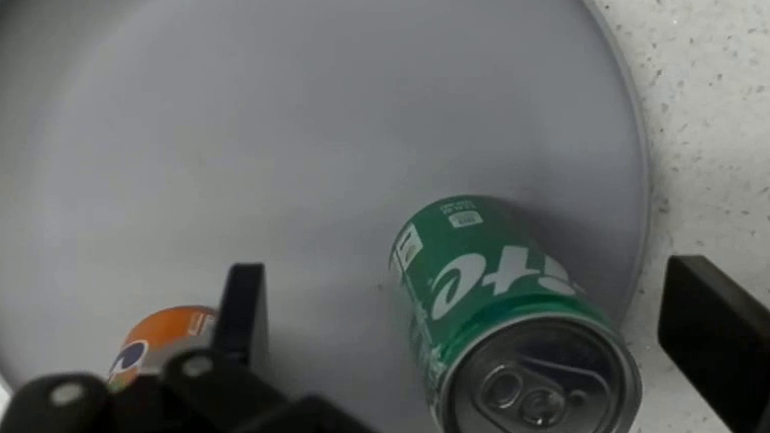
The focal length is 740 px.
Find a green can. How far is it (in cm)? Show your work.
Pixel: (527, 364)
Endpoints: (417, 355), (590, 302)
Size in the image = √((590 − 417)² + (355 − 302)²) = 181 px
Physical size ≈ 5.0 cm
Distance = focal length × physical size ÷ size in the image = 740 × 5.0 ÷ 181 = 20.4 cm
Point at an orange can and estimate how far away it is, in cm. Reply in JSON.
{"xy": [178, 329], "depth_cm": 27.5}
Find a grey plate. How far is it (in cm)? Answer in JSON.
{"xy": [290, 51], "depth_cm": 26.8}
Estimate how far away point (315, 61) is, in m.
0.269
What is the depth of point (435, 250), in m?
0.248
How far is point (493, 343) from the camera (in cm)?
19.6
